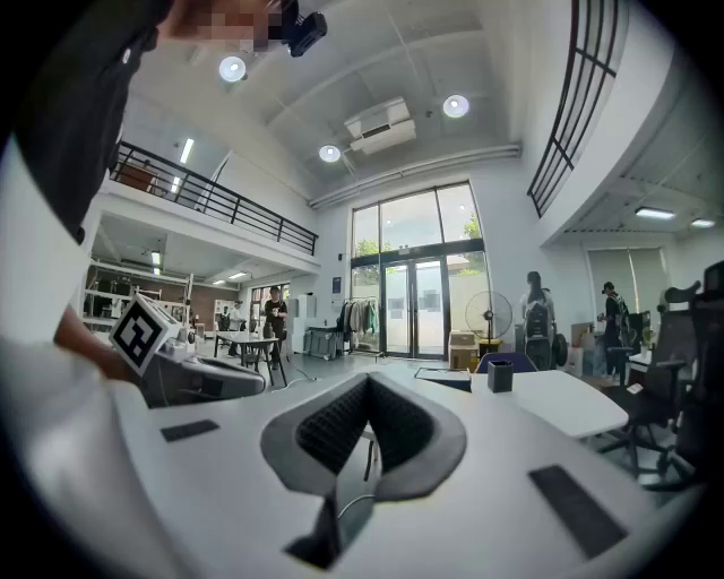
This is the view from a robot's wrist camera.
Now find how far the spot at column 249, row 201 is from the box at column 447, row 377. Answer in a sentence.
It comes to 5.03 m.
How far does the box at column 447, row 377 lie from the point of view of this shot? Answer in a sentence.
It's about 0.68 m away.
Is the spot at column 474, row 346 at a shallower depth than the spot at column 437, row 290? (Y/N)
Y
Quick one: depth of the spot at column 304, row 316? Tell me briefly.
About 4.95 m from the camera.
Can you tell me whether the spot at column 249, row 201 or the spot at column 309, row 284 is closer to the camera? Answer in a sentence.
The spot at column 249, row 201 is closer.
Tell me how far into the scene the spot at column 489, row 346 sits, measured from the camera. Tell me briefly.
Looks like 2.64 m.
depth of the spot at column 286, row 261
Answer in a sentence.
It's roughly 4.16 m from the lens.
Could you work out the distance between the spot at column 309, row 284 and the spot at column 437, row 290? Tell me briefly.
Looks like 3.90 m.
